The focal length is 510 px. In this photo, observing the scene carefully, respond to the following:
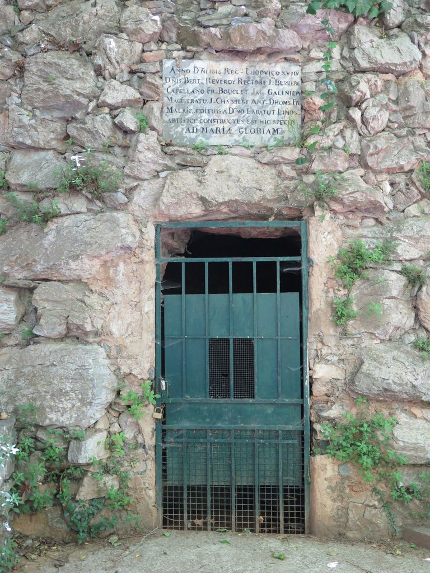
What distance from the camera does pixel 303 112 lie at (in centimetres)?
391

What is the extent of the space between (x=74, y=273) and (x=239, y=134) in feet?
5.30

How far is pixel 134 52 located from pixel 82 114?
0.61 m

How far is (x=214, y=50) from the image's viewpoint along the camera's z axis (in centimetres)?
389

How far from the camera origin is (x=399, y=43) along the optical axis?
3.86m

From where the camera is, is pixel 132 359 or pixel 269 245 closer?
pixel 132 359

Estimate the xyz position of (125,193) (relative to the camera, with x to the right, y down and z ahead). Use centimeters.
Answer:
(-68, -70, 387)

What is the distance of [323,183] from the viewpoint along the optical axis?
3.75 m

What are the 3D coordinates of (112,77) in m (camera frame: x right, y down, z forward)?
(-0.78, -1.58, 3.88)

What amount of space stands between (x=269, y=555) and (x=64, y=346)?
6.64 ft

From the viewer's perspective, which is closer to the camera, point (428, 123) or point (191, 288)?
point (428, 123)

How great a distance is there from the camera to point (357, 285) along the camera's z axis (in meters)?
3.76

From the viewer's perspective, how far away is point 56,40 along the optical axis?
12.8 ft

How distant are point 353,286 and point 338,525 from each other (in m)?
1.74

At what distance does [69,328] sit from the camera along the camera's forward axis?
12.3 ft

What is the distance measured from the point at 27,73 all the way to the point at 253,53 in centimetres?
172

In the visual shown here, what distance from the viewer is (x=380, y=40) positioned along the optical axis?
387 cm

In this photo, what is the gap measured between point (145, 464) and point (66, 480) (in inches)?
22.1

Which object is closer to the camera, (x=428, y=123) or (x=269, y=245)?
(x=428, y=123)

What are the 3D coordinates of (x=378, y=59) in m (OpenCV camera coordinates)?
(1.22, -1.70, 3.83)

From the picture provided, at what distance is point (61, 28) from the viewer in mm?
3910
